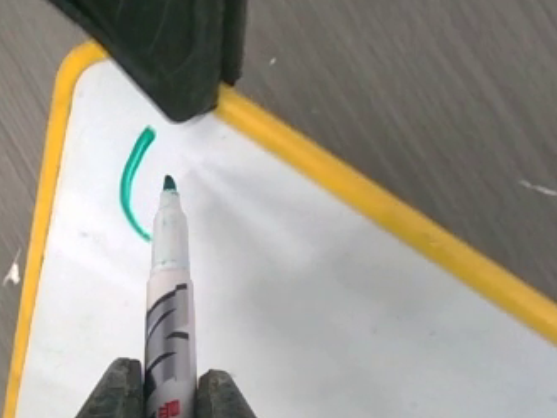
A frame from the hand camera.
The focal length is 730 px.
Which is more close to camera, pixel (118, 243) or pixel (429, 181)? pixel (118, 243)
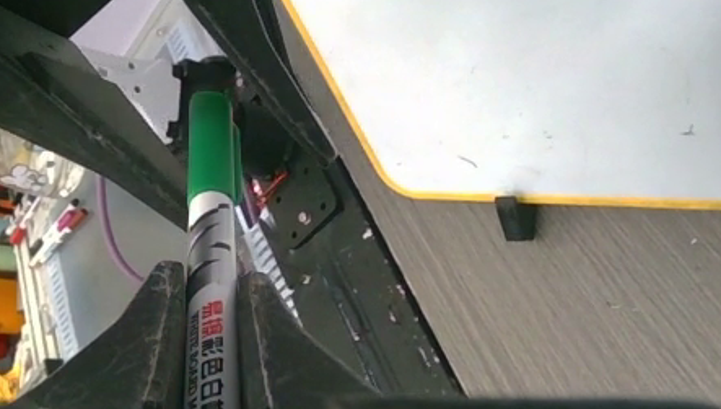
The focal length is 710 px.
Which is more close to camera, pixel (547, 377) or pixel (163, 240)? pixel (547, 377)
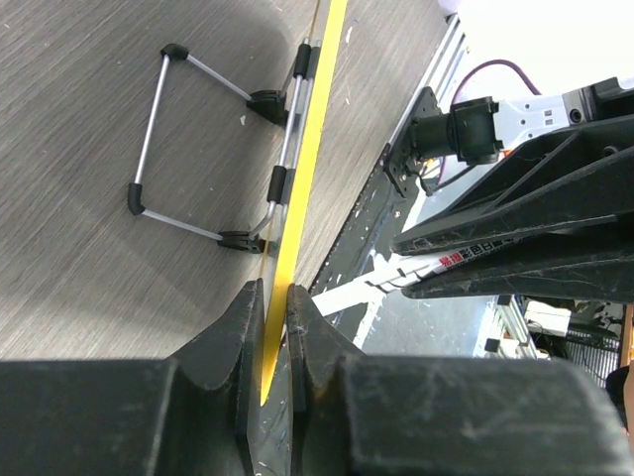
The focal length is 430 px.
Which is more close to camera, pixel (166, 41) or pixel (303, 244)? pixel (166, 41)
